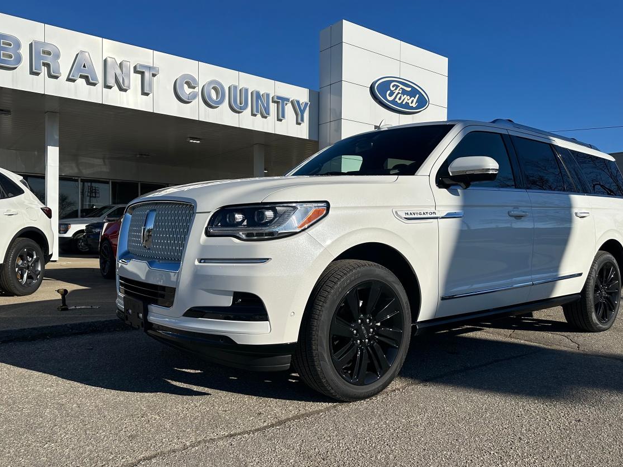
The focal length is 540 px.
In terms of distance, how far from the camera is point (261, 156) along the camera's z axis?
55.7ft

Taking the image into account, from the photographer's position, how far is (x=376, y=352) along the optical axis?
3307mm

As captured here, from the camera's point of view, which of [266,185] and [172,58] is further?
[172,58]

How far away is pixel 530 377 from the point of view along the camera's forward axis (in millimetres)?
3822

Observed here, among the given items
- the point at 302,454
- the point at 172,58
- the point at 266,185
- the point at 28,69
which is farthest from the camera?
the point at 172,58

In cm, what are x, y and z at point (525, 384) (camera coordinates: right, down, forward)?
(144, 102, 366)

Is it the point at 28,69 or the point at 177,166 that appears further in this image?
the point at 177,166

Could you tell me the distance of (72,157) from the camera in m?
19.2

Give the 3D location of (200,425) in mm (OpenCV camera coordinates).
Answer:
(-596, 1029, 2880)

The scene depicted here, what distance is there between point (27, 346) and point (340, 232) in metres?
3.12

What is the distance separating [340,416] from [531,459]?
995 millimetres

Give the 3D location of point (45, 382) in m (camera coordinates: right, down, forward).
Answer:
(-1.78, 1.00, 3.59)

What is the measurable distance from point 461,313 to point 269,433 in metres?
1.75

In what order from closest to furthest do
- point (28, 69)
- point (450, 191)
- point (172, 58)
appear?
point (450, 191) < point (28, 69) < point (172, 58)

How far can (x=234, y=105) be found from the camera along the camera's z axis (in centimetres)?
1356

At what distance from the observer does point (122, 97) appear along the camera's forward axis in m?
11.7

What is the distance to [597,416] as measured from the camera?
3100 mm

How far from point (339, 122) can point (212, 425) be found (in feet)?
41.8

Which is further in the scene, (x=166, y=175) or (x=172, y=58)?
(x=166, y=175)

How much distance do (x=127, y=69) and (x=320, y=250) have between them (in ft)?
33.6

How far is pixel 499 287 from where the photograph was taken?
13.5 ft

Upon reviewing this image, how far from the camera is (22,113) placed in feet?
41.7

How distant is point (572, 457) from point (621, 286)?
3.83 metres
